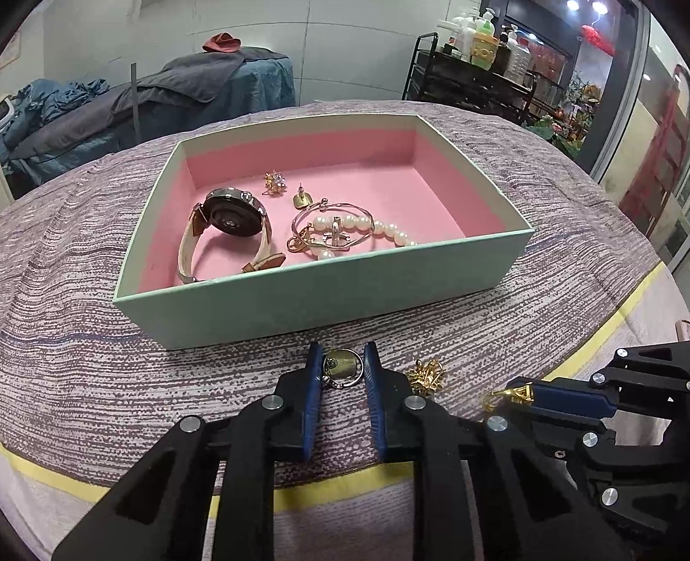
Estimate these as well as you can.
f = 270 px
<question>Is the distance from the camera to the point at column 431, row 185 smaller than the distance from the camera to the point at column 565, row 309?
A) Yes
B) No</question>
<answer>B) No</answer>
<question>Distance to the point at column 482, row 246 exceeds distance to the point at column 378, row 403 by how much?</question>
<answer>0.03 m.</answer>
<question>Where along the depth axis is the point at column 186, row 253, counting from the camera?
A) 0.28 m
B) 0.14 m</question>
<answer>B) 0.14 m</answer>
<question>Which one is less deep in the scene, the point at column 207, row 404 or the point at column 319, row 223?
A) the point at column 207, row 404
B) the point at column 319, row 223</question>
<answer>A) the point at column 207, row 404</answer>
